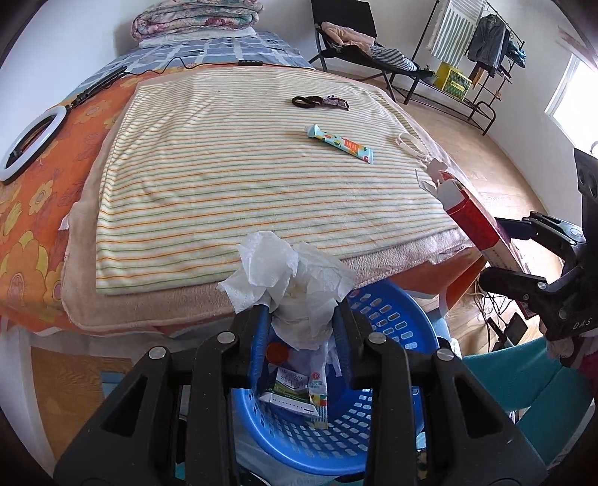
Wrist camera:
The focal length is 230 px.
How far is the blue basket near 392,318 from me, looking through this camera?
0.298 metres
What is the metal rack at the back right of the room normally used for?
Hanging clothes
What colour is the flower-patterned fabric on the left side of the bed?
The flower-patterned fabric is mainly orange.
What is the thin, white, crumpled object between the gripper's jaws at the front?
It looks like a crumpled plastic bag or tissue.
